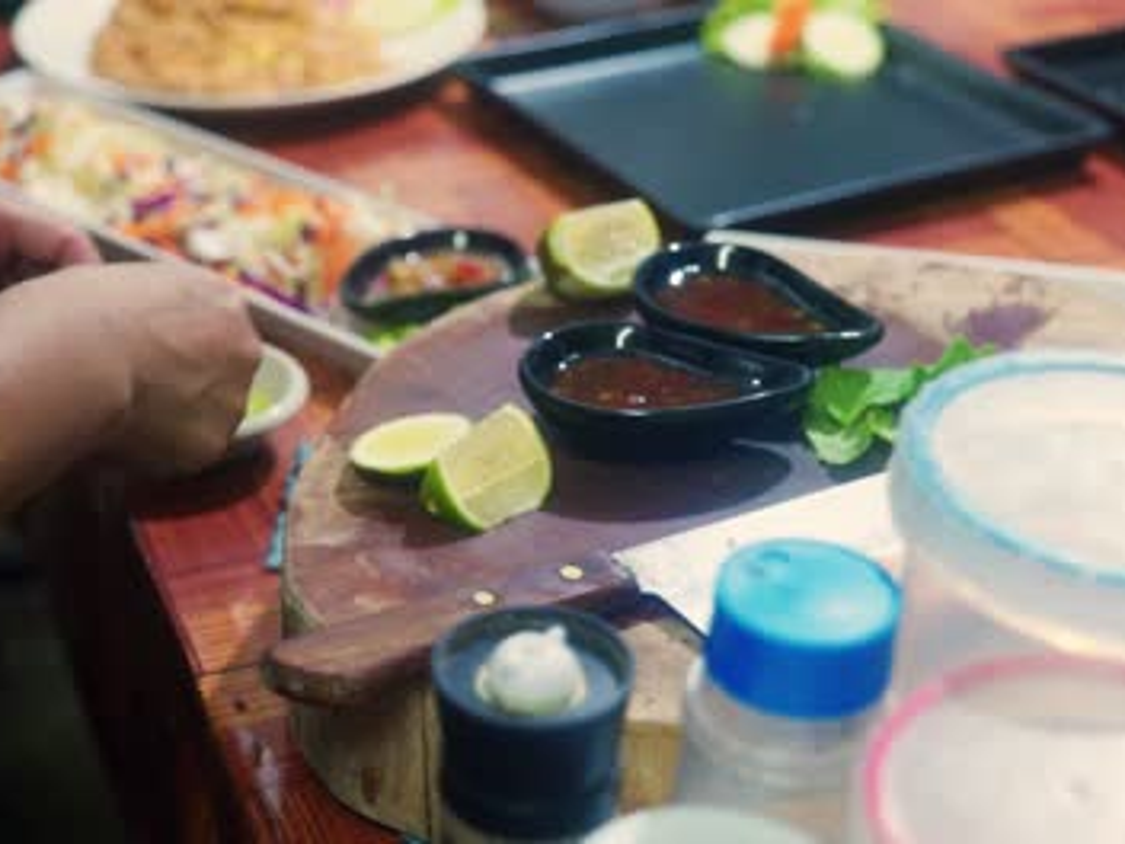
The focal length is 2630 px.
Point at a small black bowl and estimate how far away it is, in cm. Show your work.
Location: (669, 420)
Endpoints: (522, 382), (803, 398)
Size in the image = √((803 − 522)² + (398 − 382)²) = 281 px
Real size ≈ 10.2 cm
Depth = focal length × real size / size in the image = 2630 × 10.2 / 281 = 95.5 cm
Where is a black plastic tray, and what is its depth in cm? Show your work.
Location: (771, 119)
Endpoints: (465, 75), (1091, 145)
Size in the image = √((1091 − 465)² + (145 − 75)²) = 630 px
Real size ≈ 30.2 cm
Depth = focal length × real size / size in the image = 2630 × 30.2 / 630 = 126.1 cm
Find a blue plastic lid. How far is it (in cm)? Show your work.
Location: (803, 628)
Endpoints: (714, 618), (893, 640)
Size in the image = √((893 − 714)² + (640 − 618)²) = 180 px
Real size ≈ 5.1 cm
Depth = focal length × real size / size in the image = 2630 × 5.1 / 180 = 74.5 cm
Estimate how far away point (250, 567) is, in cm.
98.8
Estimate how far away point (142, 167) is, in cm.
122.9
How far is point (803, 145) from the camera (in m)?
1.238
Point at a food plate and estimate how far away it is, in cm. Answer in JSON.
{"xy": [183, 155], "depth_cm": 125.8}
